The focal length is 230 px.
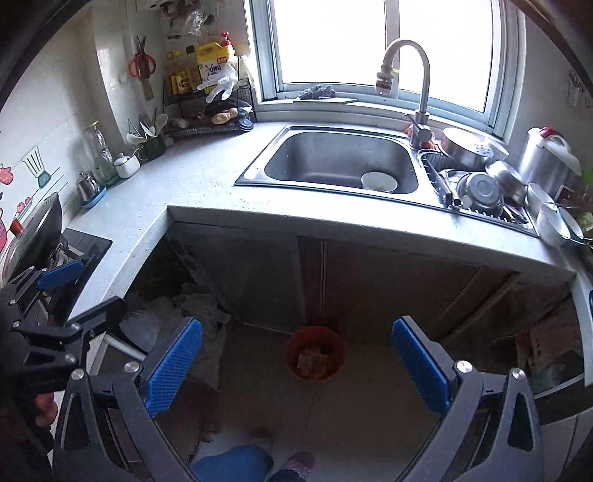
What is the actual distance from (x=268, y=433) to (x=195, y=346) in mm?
888

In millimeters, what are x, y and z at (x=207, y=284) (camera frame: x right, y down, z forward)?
(-290, 100, 685)

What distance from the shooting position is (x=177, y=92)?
0.576 metres

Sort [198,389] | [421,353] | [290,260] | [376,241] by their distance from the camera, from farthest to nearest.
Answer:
[198,389], [290,260], [376,241], [421,353]

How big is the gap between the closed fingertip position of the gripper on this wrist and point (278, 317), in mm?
692

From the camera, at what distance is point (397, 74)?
56.9cm

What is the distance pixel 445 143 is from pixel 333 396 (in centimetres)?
101.0

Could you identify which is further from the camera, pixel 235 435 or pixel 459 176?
pixel 235 435

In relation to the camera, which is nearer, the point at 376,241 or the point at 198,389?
the point at 376,241

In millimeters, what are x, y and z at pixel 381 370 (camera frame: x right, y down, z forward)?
(364, 508, 836)

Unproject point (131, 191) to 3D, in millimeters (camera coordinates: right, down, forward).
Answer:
(-486, -180, 509)

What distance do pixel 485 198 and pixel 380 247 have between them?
328 millimetres

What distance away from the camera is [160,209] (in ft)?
1.435

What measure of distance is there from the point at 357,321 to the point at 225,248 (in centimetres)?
48.3

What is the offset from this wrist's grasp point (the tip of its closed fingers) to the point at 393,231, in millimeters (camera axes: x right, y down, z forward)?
(162, -73, 229)

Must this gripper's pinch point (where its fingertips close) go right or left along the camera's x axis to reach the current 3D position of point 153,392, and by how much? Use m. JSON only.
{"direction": "left", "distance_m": 0.055}

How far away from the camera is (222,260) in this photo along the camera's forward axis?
0.536 meters

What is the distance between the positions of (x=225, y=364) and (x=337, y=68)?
1294 mm

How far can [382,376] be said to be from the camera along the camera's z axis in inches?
32.21

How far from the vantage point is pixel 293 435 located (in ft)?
2.239

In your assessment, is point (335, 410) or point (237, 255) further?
point (335, 410)

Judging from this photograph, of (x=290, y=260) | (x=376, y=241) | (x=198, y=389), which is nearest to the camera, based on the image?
(x=376, y=241)

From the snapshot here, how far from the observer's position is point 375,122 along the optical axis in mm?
668

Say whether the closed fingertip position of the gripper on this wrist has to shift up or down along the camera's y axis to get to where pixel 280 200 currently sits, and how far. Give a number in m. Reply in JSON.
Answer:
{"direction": "up", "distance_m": 0.136}

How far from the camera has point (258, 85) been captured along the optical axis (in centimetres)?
65.2

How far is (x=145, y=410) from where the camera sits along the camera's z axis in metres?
0.047
